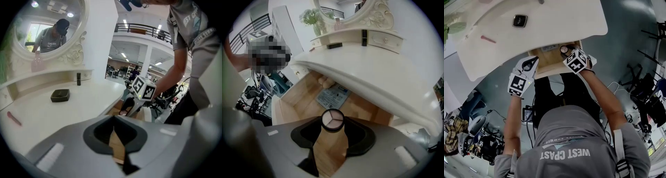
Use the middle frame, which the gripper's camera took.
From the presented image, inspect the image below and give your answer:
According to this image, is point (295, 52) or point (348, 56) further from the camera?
point (295, 52)

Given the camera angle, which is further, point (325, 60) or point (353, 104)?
point (353, 104)

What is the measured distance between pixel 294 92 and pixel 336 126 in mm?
208

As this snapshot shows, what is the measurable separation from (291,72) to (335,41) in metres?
1.007

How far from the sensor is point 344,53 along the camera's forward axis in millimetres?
124

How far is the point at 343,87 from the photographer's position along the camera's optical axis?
20.9cm

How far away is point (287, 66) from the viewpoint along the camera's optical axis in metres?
0.770

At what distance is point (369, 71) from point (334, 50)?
0.514ft

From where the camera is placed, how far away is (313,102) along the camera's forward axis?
198mm

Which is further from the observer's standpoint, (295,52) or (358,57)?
(295,52)

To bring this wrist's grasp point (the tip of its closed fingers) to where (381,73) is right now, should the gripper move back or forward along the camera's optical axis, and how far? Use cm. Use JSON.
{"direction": "back", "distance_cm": 4.6}

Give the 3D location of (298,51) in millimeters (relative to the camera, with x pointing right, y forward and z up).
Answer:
(-690, 799, 764)

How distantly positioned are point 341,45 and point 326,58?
140mm

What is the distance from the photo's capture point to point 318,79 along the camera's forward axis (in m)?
0.243

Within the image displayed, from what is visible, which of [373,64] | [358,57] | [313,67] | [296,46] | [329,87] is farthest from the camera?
[296,46]

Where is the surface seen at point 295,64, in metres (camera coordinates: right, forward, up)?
(-0.220, 0.244, 0.147)

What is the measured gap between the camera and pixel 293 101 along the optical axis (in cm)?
20.0

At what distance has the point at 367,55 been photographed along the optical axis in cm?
10.1

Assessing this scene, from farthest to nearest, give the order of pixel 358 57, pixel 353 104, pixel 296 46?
pixel 296 46 → pixel 353 104 → pixel 358 57

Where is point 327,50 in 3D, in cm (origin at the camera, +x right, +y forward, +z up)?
(-2.6, 19.2, 16.9)

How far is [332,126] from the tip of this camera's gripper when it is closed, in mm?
26

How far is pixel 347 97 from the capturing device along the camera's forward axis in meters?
0.178

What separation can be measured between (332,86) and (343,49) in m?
0.148

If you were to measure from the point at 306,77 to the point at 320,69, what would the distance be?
0.441ft

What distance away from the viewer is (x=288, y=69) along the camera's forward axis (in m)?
0.802

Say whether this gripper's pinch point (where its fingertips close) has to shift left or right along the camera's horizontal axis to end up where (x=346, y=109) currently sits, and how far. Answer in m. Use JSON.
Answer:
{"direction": "right", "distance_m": 0.049}

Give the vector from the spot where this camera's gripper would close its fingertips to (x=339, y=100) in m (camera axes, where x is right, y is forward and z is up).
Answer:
(0.027, 0.074, 0.016)
